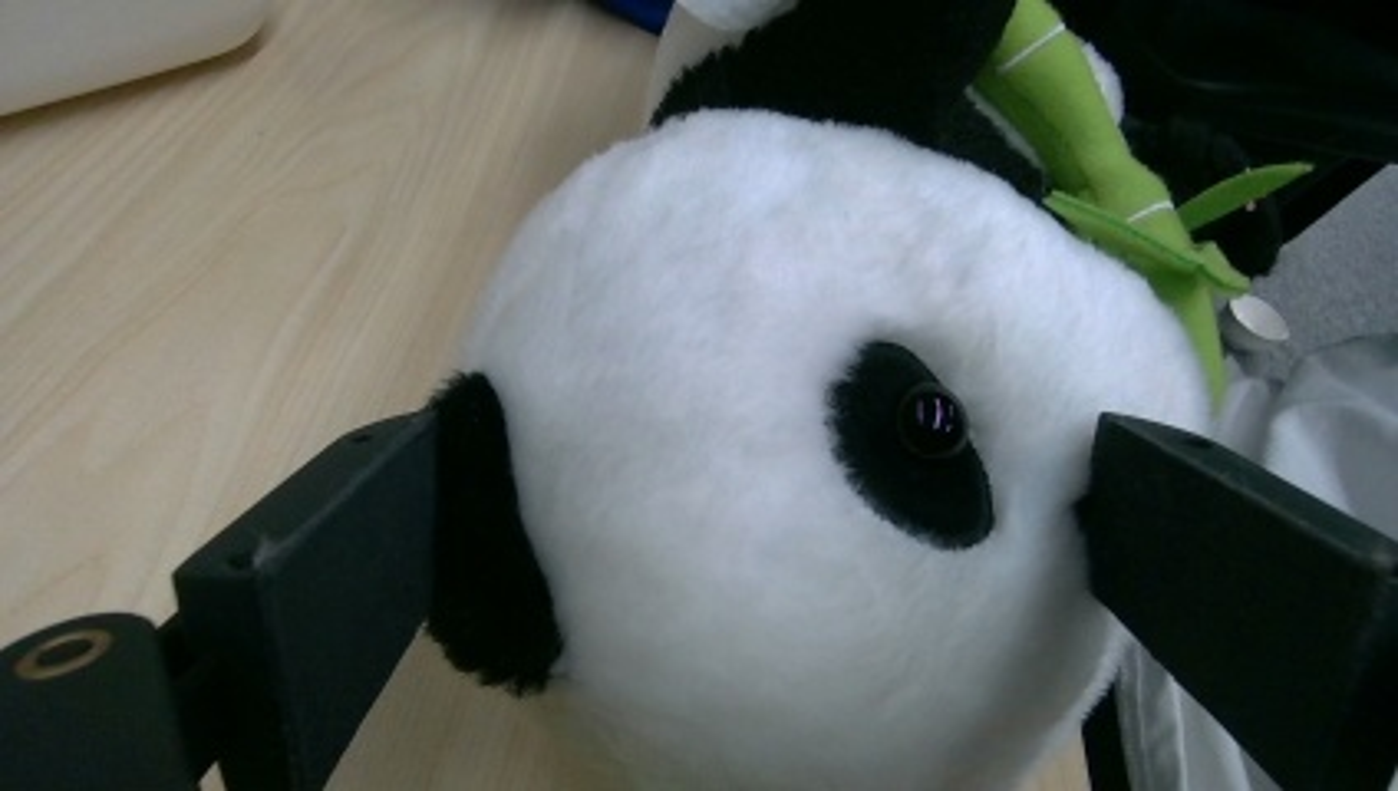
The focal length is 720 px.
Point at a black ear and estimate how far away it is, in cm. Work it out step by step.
Position in the image: (492, 624)
Edge pixels: (435, 399), (509, 690)
Size in the image = sqrt((509 - 435)**2 + (690 - 399)**2) = 300 px
Actual size ~ 4.0 cm
Depth = focal length * actual size / size in the image = 720 * 4.0 / 300 = 9.6 cm
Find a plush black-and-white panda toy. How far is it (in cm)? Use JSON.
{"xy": [809, 347], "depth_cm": 8.8}
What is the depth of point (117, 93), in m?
0.234
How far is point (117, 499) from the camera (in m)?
0.164
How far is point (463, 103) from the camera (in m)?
0.266
